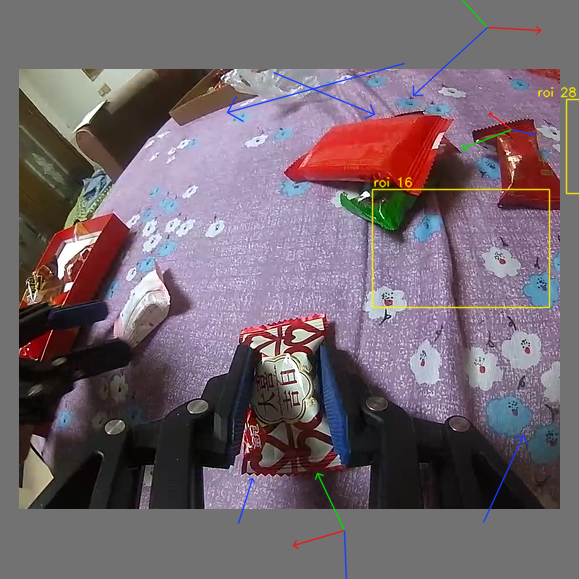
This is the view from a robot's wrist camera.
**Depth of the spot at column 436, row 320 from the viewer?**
113 mm

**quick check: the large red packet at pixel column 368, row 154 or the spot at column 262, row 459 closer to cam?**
the spot at column 262, row 459

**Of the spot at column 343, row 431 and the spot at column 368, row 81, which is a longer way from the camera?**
the spot at column 368, row 81

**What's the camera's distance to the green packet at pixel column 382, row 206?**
138 mm

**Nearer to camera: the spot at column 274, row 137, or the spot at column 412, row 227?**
the spot at column 412, row 227

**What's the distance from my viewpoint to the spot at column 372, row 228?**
153 mm

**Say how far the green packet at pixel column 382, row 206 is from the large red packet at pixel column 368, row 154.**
33 mm

